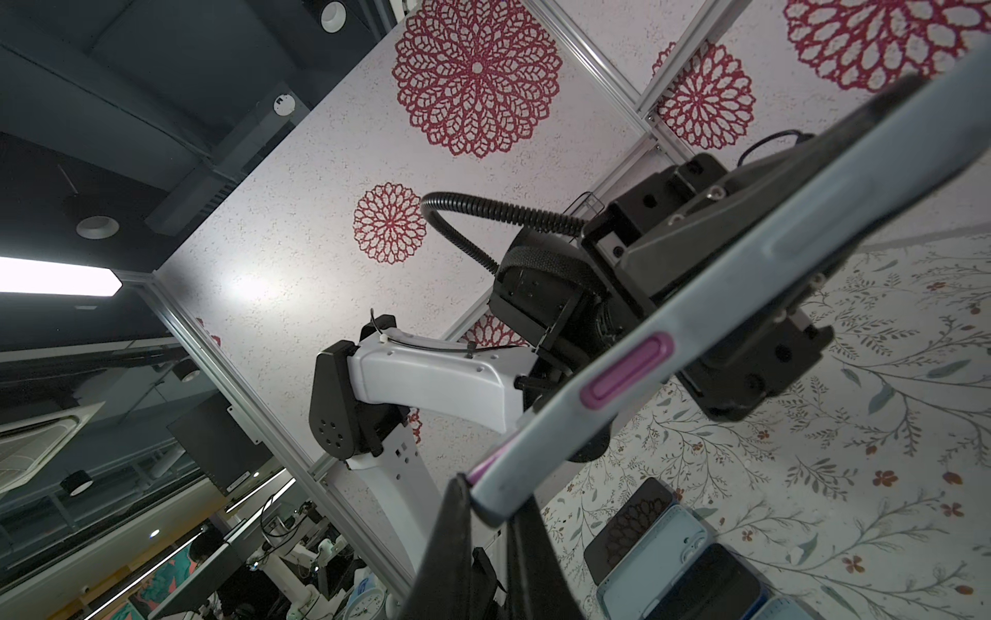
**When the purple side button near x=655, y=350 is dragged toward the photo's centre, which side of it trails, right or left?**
Right

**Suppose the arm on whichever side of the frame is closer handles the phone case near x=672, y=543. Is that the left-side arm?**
No

